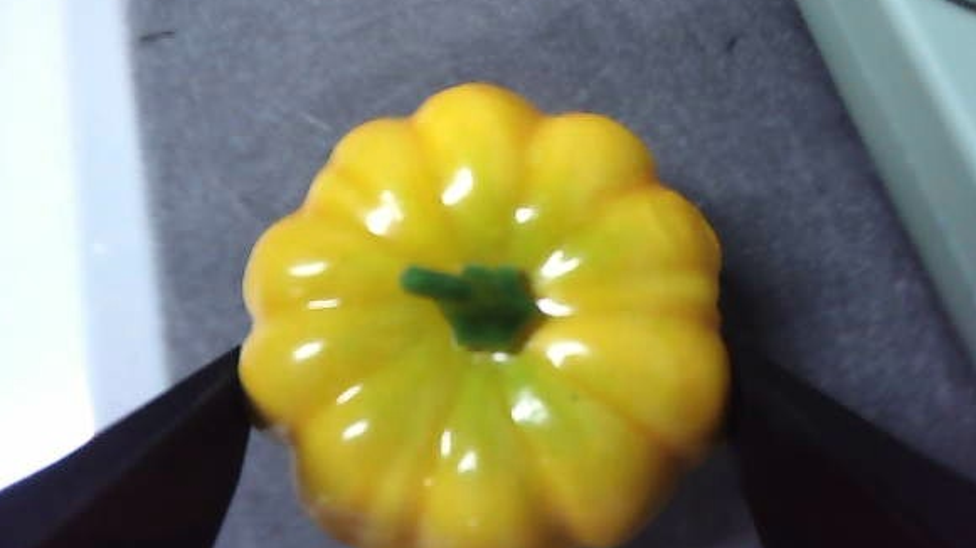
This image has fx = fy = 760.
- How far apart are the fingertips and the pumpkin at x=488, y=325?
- 2.3 cm
